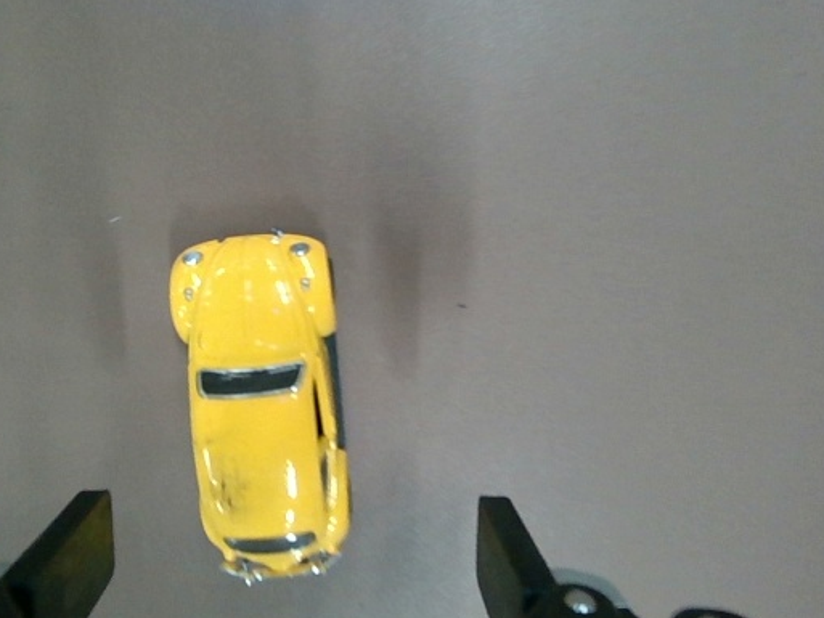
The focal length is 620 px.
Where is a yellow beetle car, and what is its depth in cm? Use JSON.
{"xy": [252, 312], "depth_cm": 17.3}
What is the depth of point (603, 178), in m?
0.194
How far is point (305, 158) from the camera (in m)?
0.194
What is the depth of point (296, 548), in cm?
18.1
